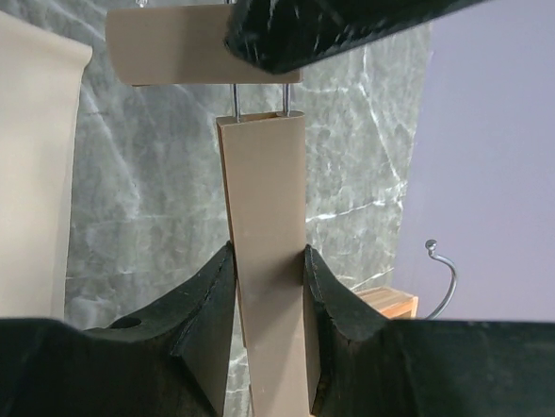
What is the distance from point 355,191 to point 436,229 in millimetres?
157

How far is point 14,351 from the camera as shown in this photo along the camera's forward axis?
3.3 centimetres

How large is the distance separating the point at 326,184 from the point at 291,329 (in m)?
0.243

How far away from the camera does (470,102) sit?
0.479 meters

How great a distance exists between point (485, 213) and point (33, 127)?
47.7 centimetres

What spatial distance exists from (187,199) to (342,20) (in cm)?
21.1

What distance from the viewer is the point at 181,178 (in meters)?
0.257

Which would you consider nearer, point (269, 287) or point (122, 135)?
point (269, 287)

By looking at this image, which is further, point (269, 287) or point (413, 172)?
point (413, 172)

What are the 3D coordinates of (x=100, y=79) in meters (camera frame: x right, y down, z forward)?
(-0.100, -0.073, 0.209)

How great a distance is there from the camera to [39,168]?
0.630ft

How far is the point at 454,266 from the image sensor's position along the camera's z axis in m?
0.483

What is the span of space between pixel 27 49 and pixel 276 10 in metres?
0.165

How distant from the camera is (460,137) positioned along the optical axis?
1.590 ft

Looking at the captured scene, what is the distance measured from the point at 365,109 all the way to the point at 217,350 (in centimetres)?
36.6

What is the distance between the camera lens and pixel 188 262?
272mm

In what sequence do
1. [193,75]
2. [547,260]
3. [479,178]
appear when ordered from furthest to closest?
[479,178] → [547,260] → [193,75]

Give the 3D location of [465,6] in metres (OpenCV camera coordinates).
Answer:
(0.033, -0.035, 0.063)

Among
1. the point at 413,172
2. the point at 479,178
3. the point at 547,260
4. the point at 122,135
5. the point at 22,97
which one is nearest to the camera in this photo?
the point at 22,97

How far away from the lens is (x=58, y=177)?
200 mm

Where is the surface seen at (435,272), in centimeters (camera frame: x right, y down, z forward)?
(21.5, 8.6, 49.9)

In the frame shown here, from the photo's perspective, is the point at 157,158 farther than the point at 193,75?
Yes

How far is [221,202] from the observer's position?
0.286 m
